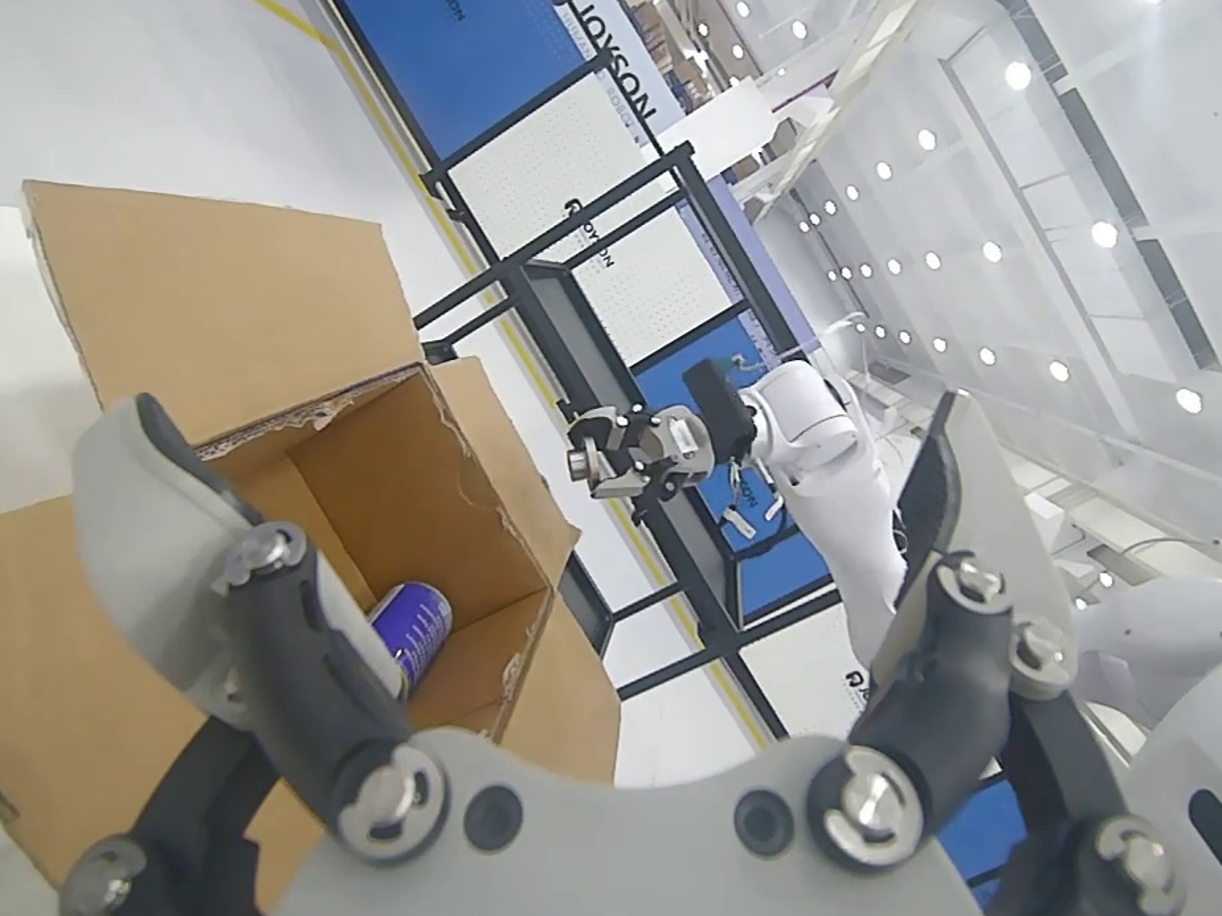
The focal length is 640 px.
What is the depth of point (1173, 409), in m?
5.178
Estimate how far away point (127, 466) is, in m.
0.083
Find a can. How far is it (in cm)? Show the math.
Location: (412, 621)
Endpoints: (378, 608), (435, 652)
Size in the image = √((435 − 378)² + (652 − 608)²) = 72 px
Physical size ≈ 5.8 cm
Distance = focal length × physical size ÷ size in the image = 640 × 5.8 ÷ 72 = 51.6 cm
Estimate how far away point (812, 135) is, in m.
6.041
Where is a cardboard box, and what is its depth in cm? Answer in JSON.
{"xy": [272, 330], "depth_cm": 34.9}
